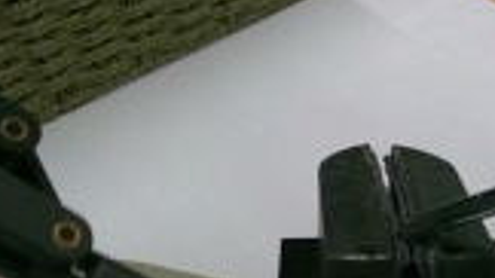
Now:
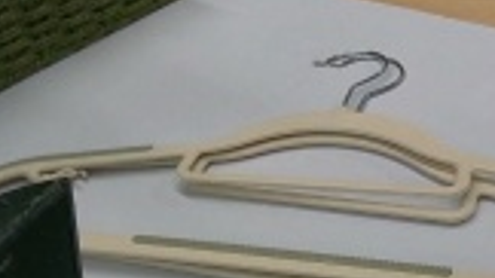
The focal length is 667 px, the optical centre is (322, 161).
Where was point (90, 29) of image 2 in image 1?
[206, 27]
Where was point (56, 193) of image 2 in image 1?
on the gripper
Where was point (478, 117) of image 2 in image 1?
out of view
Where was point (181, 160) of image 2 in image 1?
out of view
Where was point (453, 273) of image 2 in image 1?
out of view
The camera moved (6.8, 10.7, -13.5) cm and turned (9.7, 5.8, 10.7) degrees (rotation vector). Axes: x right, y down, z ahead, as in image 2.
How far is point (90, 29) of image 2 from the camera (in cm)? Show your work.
In image 1: (206, 27)
Lens distortion: small
Without the rotation = (206, 27) rotated by (-9.7, -5.8, -10.7) degrees = (125, 170)
Disparity in y = 170 − 29 = 141 px
Pixels from centre = 170 − 161 = 9 px
Depth = (focal length × move down − pixels from centre × move ahead) ÷ disparity = (667 × 10.7 − 9 × (-13.5)) ÷ 141 = (7136.9 − (-121.5)) ÷ 141 = 7258.4 ÷ 141 = 51.5 cm
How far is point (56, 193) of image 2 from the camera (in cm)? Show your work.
In image 1: it moves with the camera, so can't triangulate
Depth ≈ 8.6 cm
